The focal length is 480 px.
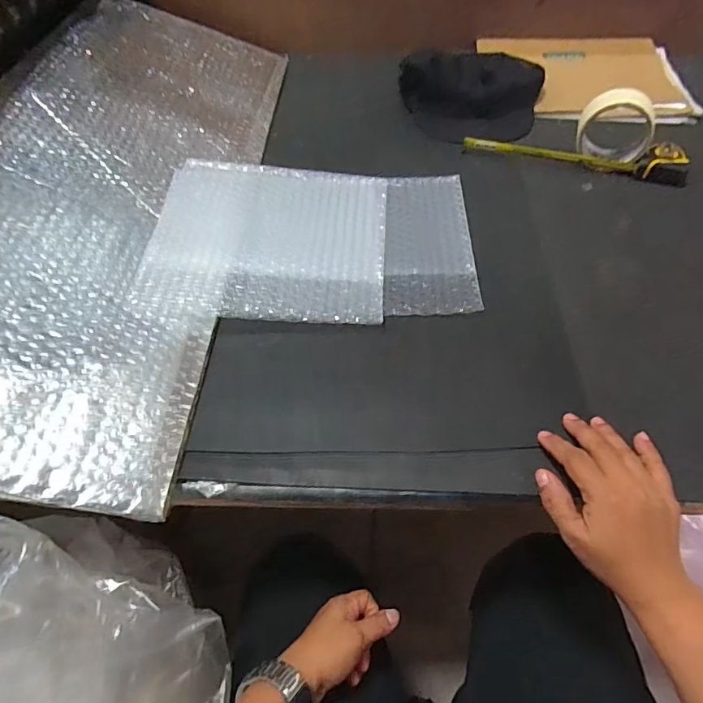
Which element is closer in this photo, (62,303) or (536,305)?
(62,303)

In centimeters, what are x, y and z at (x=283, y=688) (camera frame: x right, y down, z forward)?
(-5.5, 27.3, 38.5)

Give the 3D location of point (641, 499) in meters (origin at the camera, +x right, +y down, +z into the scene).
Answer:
(0.212, 0.108, 0.346)

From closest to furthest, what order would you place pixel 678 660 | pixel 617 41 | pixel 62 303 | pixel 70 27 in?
pixel 678 660
pixel 62 303
pixel 70 27
pixel 617 41

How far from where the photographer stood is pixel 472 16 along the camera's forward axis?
0.81m

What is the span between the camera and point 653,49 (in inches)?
30.34

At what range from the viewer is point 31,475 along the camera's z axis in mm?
366

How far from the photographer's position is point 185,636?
1.338 feet

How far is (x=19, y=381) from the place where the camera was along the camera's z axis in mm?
389

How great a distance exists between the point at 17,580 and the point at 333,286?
1.171ft

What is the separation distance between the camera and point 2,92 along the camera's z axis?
0.56m

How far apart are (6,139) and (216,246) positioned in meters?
0.27

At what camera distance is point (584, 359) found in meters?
0.46

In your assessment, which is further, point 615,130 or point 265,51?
point 265,51

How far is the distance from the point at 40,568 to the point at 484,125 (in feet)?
2.35

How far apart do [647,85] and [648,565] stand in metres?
0.73

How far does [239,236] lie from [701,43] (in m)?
0.82

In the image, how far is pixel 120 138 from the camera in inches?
23.47

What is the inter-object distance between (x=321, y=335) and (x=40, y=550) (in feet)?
0.94

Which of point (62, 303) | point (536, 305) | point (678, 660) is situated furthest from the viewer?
point (536, 305)

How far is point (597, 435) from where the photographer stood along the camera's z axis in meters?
0.39

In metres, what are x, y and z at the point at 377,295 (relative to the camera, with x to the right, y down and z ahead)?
(0.027, -0.058, 0.500)

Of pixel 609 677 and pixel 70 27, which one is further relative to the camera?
pixel 70 27
